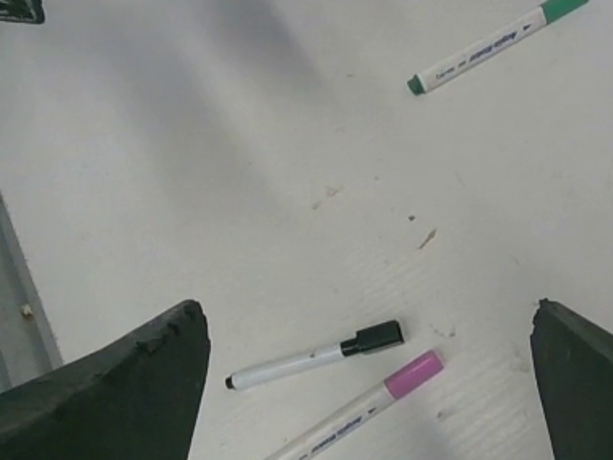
Please say distance from gripper finger tip until the black cap near column 383, row 334. (in centimetres) Answer: 19.4 cm
Is the pen near column 401, row 383 on the left or right of the gripper as seen in the photo? Answer: right
lateral delta fingertips to the pink cap near column 427, row 365
(in centimetres) Answer: right 2.8 cm
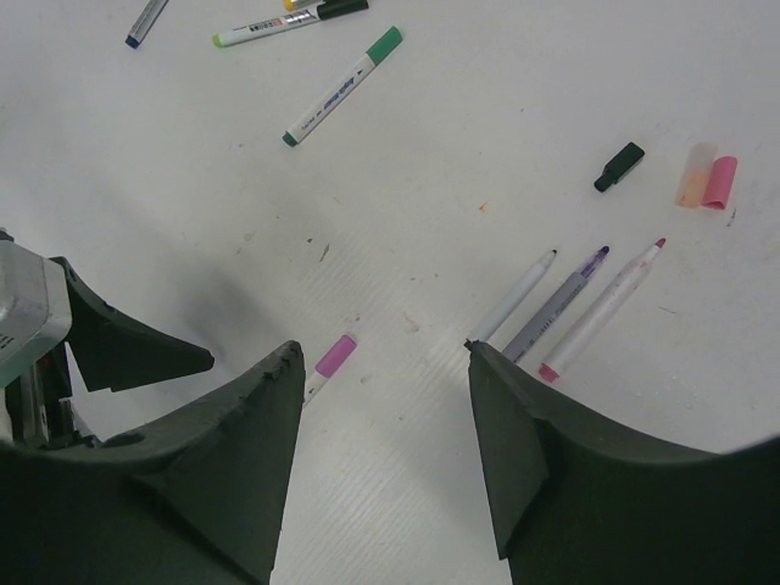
Please say distance from gripper finger tip until the pink cap near column 724, row 167. (in centimetres) Answer: 26.0 cm
Is the pen near column 575, row 283 on the left or right of the gripper as seen in the photo? Answer: right
lateral delta fingertips to the black cap near column 627, row 159
(in centimetres) Answer: right 15.0 cm
